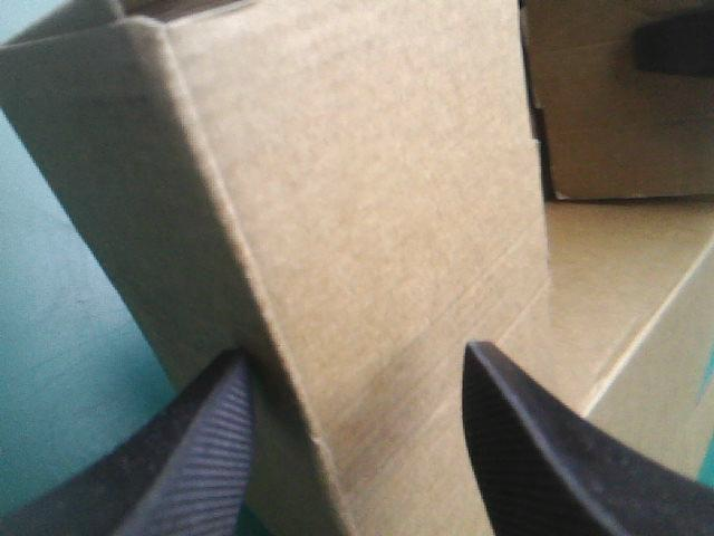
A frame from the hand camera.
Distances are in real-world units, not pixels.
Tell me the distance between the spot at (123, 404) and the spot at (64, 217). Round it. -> About 13 centimetres.
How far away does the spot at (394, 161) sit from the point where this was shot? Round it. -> About 12 centimetres.
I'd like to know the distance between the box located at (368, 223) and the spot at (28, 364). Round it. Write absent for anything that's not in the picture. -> About 29 centimetres.
